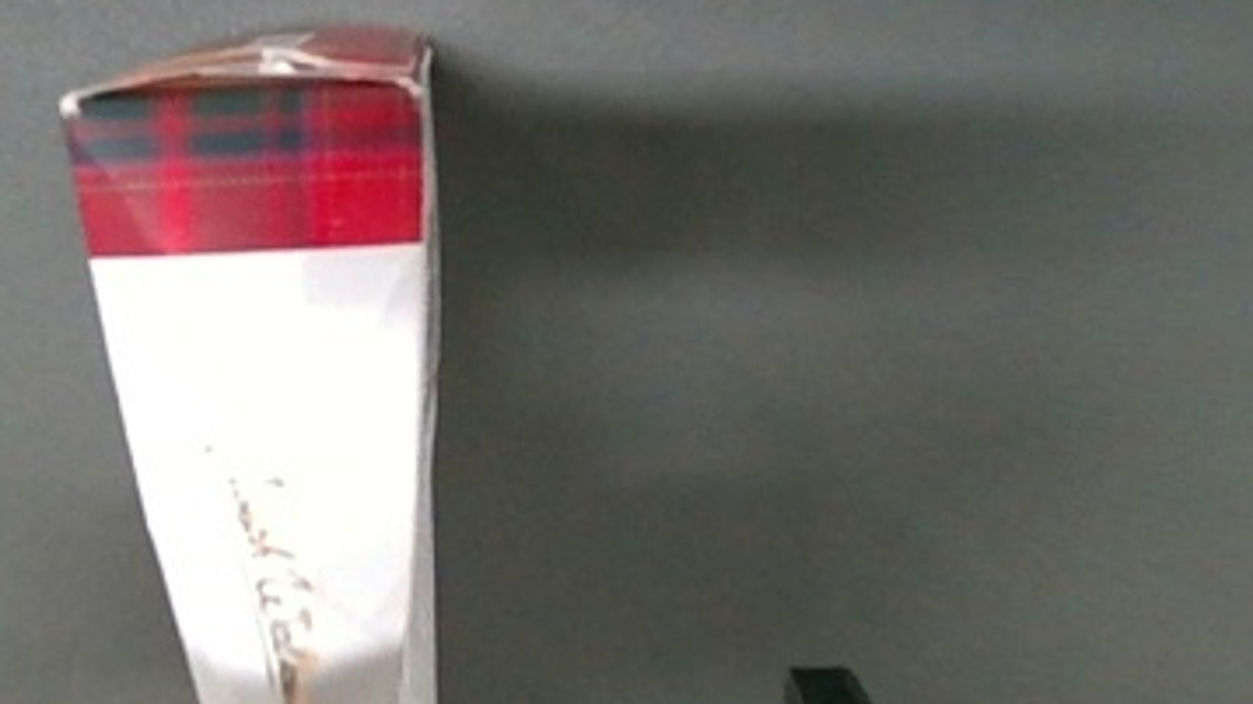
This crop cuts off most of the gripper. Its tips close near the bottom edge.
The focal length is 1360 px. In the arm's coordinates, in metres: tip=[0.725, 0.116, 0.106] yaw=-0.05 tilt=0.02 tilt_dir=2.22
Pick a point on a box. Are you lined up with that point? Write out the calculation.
Box: at (285, 548)
Where the gripper would land: (378, 684)
Offset right in the picture ≈ -0.010 m
Offset up in the picture ≈ 0.019 m
Picture right, in the arm's axes = (cos(yaw), sin(yaw)) = (cos(-0.05), sin(-0.05)) = (0.999, -0.050)
Picture up, in the arm's axes = (-sin(yaw), cos(yaw)) = (0.050, 0.999)
Move = offset right × picture right + offset up × picture up = -0.010 × (0.999, -0.050) + 0.019 × (0.050, 0.999) = (-0.009, 0.019) m
Goal = tip + move = (0.725, 0.116) + (-0.009, 0.019) = (0.716, 0.135) m
Length of the move = √((-0.009)² + 0.019²) = 0.021 m
Lined up (within 0.02 m)? 0.021 ≥ 0.02, so no
